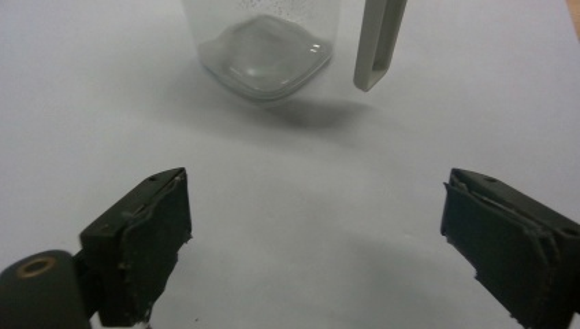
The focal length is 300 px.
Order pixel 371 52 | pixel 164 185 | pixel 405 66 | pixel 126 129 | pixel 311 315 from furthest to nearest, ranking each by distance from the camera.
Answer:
pixel 405 66
pixel 126 129
pixel 371 52
pixel 311 315
pixel 164 185

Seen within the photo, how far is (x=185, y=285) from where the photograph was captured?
120 millimetres

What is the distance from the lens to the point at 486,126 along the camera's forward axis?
16.3 centimetres

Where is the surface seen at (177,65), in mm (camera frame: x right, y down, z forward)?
(-71, -63, 188)

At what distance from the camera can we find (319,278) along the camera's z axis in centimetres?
12.2

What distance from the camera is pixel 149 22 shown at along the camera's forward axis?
210 mm

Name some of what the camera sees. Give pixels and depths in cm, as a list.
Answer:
- jug [267, 47]: 19.7 cm

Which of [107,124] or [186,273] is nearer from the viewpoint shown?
[186,273]

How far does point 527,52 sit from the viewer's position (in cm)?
19.5

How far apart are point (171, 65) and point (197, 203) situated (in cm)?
9.9

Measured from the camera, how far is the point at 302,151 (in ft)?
0.506

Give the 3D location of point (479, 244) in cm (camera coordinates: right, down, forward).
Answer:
(4.9, 2.1, 7.6)

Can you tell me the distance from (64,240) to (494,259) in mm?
160

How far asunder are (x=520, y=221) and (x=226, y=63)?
17.1cm

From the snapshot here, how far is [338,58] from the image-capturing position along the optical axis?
0.191 meters

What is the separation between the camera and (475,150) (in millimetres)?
155

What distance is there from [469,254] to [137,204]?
0.087 m
